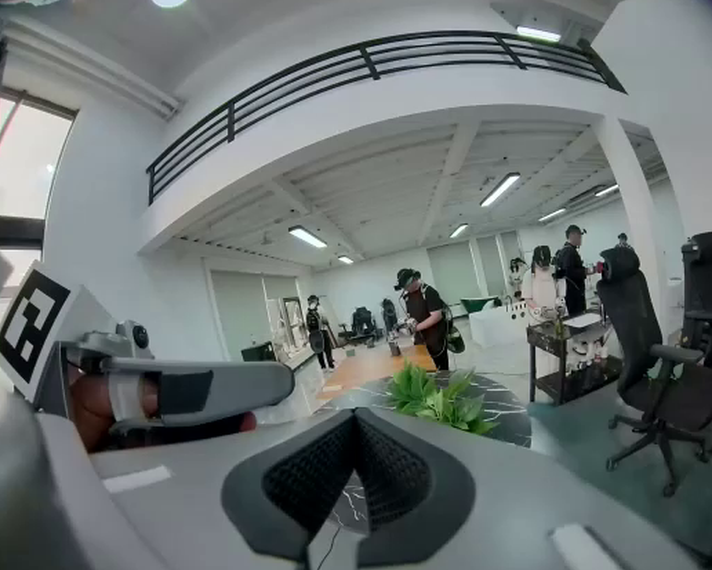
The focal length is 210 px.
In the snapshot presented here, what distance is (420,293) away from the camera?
2.14 metres

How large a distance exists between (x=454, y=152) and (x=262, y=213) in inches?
99.74

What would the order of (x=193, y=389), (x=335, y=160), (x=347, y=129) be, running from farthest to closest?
1. (x=335, y=160)
2. (x=347, y=129)
3. (x=193, y=389)

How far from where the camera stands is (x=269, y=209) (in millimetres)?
2687

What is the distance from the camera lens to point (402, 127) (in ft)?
4.64

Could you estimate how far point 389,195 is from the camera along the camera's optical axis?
316.9 centimetres

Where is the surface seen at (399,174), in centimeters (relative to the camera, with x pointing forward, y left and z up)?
(259.8, -56.4, 146.9)

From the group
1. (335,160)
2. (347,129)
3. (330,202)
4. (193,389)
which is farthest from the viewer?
(330,202)

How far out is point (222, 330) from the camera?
3089 mm

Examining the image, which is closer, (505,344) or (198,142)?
(198,142)

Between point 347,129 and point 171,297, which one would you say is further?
point 171,297

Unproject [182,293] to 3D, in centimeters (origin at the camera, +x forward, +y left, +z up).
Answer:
(246.8, 245.1, -6.0)

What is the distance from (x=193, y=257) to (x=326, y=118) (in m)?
2.77

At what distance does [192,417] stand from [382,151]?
2.50 metres

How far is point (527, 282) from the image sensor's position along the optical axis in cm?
185.2

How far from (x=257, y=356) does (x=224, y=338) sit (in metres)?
0.62

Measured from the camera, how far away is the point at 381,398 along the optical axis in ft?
2.71

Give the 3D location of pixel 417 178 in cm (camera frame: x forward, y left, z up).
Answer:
(276.7, -85.7, 152.1)

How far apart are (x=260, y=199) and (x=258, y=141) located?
94.3 centimetres

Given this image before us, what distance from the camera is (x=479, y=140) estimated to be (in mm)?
1953

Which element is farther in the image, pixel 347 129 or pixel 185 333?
pixel 185 333

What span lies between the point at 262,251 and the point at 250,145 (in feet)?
10.04

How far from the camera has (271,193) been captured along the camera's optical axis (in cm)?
233.2
